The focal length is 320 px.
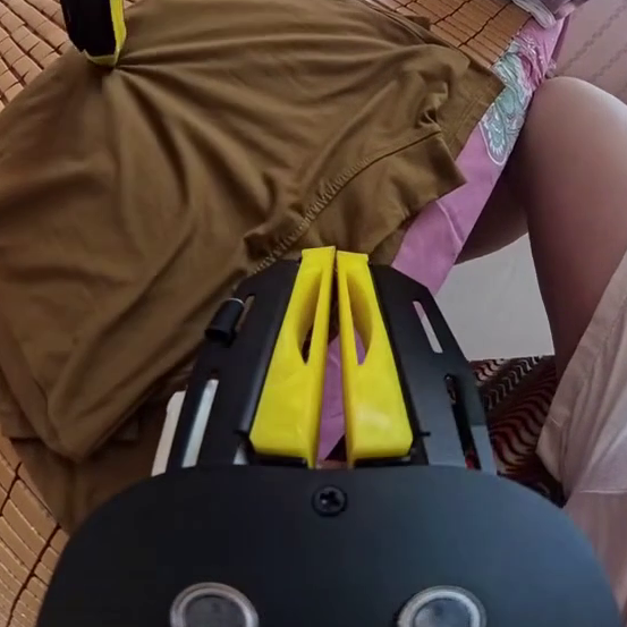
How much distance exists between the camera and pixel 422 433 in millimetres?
67

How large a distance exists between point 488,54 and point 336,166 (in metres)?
0.323

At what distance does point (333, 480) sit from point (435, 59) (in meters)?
0.355

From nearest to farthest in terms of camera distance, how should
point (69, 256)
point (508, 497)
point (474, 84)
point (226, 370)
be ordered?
point (508, 497)
point (226, 370)
point (69, 256)
point (474, 84)

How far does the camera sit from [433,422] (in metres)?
0.068

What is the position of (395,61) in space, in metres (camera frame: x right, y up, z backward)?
(0.076, 0.241, -0.238)

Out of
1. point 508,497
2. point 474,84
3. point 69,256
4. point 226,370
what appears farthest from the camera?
point 474,84

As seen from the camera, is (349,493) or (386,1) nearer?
(349,493)

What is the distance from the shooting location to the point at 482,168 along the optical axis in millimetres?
276

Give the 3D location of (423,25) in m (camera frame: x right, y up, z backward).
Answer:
(0.123, 0.328, -0.254)

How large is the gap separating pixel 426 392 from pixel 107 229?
8.39 inches

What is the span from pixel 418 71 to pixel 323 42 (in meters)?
0.098

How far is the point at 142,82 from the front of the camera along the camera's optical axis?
0.200 metres

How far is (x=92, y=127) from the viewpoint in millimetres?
184

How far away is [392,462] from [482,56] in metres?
0.473

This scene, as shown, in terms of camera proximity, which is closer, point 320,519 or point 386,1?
point 320,519

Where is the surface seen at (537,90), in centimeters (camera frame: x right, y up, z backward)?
(33.7, 32.1, -32.1)

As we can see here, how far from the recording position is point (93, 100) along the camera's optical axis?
18.7 cm

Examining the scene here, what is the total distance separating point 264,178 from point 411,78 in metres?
0.174

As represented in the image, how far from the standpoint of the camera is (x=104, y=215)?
0.606 ft

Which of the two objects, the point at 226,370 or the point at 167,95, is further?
the point at 167,95

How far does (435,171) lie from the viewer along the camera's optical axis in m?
0.236

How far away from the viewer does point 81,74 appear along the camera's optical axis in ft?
0.618
